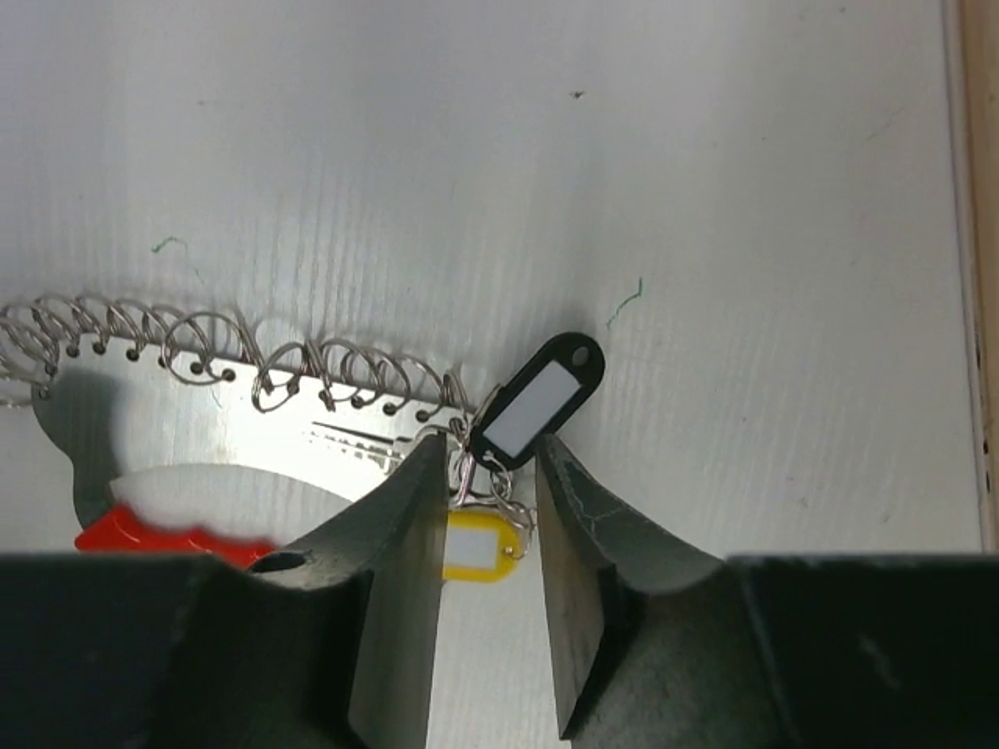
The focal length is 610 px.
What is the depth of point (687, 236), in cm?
17.0
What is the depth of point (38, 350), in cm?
18.6
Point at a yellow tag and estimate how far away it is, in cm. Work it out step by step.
Location: (484, 542)
Endpoints: (480, 581), (486, 512)
Span in pixels = √((486 - 480)² + (581 - 512)²) = 69 px
Actual span ≈ 2.3 cm
Depth = focal length × actual span / span in pixels = 610 × 2.3 / 69 = 20.3 cm
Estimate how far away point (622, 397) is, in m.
0.18
